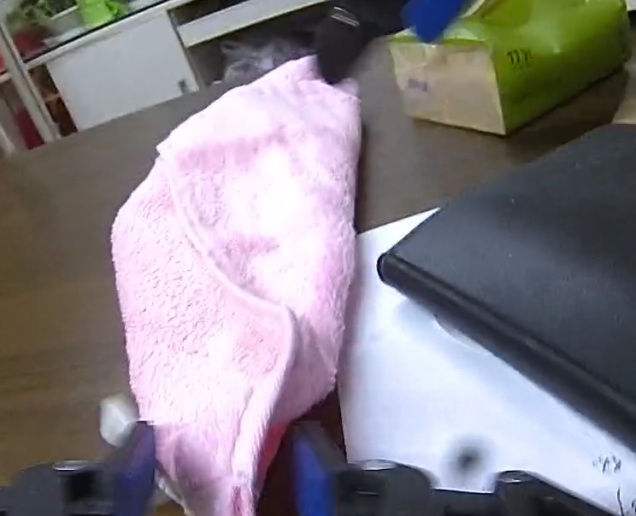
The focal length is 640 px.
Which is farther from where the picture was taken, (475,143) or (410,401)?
(475,143)

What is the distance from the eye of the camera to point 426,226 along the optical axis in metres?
0.227

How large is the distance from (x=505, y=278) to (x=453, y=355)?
0.094ft

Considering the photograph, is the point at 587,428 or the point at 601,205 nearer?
the point at 587,428

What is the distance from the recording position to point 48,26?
1615mm

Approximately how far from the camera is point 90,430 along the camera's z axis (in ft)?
0.715

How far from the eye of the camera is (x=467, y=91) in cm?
32.7

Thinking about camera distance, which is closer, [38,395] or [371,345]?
[371,345]

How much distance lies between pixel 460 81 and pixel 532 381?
0.203 metres

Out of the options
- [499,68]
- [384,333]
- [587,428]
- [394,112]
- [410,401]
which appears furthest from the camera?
[394,112]

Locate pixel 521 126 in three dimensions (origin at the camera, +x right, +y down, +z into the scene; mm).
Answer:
(110, -70, 325)

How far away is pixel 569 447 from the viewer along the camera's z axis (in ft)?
0.488

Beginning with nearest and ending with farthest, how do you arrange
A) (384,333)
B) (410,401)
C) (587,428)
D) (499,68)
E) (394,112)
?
(587,428)
(410,401)
(384,333)
(499,68)
(394,112)

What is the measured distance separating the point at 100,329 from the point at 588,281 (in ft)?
0.694

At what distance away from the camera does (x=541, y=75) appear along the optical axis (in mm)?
315

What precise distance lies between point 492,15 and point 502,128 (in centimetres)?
7.2

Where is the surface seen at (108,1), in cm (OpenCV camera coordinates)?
(-54.3, -69.9, 155.9)

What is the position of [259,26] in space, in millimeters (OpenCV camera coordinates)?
(-142, -615, 1617)

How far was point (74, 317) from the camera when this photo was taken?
11.85 inches

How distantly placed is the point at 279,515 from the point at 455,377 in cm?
6.5

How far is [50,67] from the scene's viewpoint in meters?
1.602

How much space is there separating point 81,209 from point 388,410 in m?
0.344

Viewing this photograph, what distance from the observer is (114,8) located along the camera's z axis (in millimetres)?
1579
